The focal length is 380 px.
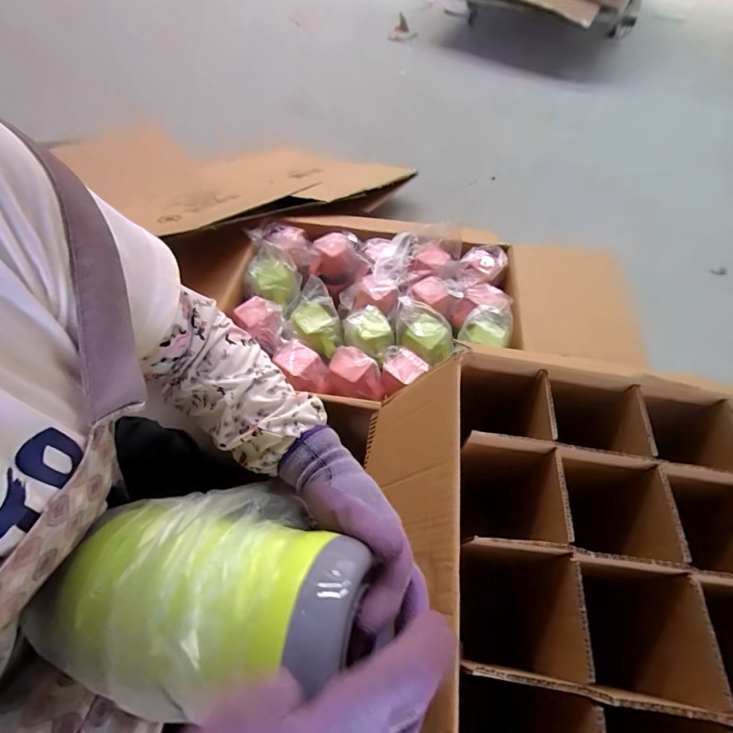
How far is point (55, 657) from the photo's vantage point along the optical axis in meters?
0.247

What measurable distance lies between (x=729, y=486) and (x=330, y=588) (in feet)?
1.505

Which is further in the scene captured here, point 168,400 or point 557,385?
point 557,385

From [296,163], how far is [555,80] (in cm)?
161.6

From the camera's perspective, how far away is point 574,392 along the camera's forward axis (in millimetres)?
482

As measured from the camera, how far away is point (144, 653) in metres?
0.223

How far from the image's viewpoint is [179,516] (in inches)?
10.30

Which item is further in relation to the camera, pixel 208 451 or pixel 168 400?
pixel 208 451

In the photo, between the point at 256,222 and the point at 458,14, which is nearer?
the point at 256,222

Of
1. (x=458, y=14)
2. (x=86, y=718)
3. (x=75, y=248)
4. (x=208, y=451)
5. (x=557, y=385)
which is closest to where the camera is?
(x=75, y=248)

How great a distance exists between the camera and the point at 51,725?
0.255 meters

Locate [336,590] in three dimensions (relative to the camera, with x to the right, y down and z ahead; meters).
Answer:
(-0.018, 0.135, 0.226)

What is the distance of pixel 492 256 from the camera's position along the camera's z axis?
2.749 ft

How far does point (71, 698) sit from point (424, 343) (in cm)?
60.4

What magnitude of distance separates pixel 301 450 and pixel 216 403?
0.086 metres

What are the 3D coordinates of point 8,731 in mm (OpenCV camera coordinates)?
(-239, 243, 250)

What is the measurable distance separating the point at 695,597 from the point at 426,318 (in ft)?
1.672

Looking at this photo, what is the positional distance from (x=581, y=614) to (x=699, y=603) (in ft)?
0.356

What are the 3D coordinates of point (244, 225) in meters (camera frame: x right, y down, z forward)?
(-0.257, -0.298, 0.792)

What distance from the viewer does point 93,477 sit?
24.8 centimetres

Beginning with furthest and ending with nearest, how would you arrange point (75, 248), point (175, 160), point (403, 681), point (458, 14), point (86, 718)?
1. point (458, 14)
2. point (175, 160)
3. point (86, 718)
4. point (75, 248)
5. point (403, 681)

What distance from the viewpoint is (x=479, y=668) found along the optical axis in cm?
29.6

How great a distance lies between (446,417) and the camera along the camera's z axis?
0.427m
